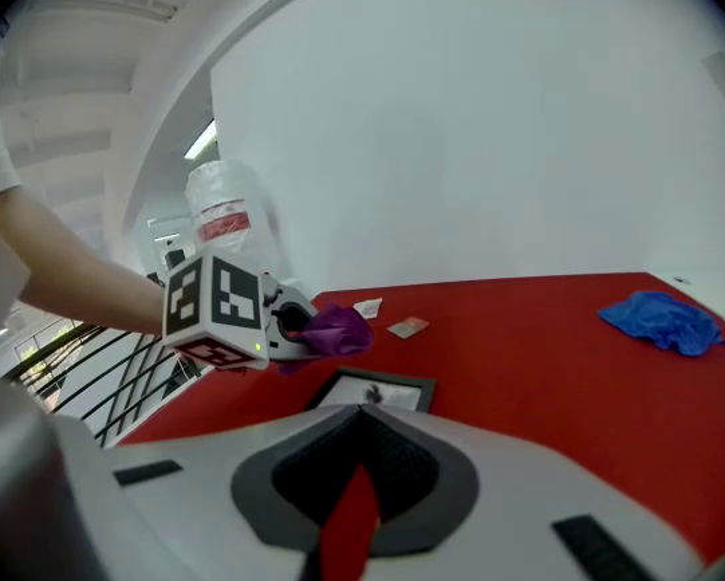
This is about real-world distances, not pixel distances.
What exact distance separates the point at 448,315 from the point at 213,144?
150.98 inches

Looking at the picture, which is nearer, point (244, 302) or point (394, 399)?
point (244, 302)

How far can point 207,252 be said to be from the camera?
12.9 cm

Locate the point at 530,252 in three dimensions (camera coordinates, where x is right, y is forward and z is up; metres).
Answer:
(0.484, 0.492, 0.115)

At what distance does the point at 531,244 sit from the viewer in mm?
484

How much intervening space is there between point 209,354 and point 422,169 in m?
0.642

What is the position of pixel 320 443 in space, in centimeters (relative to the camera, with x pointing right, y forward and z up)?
(-1.6, 6.7, -6.1)

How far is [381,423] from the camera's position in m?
0.082

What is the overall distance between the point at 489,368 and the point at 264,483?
30.5 centimetres

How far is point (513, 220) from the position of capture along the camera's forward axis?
1.594 feet

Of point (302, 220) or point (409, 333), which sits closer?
point (409, 333)

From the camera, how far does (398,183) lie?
57.4 cm

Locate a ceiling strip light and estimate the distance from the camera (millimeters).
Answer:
(203, 140), 2052 millimeters

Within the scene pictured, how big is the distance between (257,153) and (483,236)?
35.44 inches

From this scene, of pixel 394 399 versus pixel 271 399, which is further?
pixel 271 399

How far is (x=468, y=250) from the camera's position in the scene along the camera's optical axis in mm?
562

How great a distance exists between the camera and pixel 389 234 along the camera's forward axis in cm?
63.6

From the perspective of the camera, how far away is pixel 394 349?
1.155 feet
